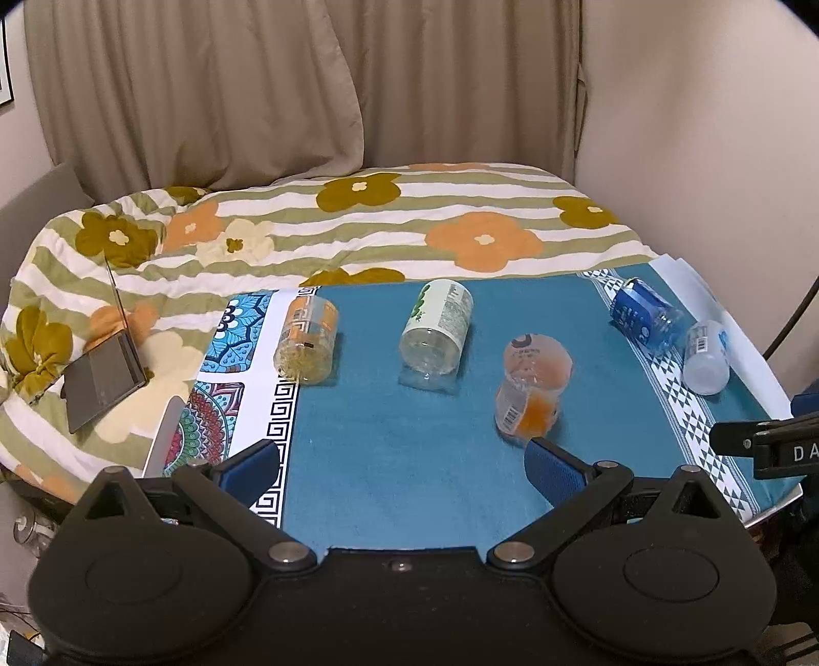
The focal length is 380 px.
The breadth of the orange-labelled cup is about 0.048 m.
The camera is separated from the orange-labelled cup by 0.279 m.
